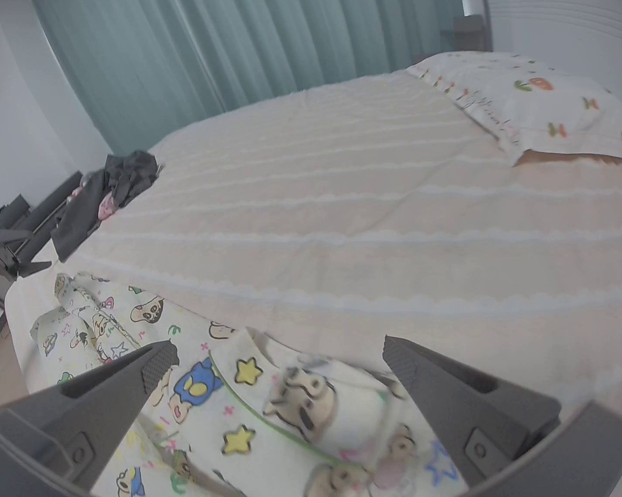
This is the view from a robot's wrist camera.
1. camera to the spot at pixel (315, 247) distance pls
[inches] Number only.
10.0
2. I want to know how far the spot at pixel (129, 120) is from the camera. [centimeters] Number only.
142.7
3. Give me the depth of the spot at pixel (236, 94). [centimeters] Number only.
127.7
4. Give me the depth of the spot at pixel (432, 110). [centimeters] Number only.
44.0
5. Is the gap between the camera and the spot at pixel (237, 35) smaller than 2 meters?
Yes
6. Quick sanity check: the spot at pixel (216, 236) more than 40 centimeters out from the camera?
No
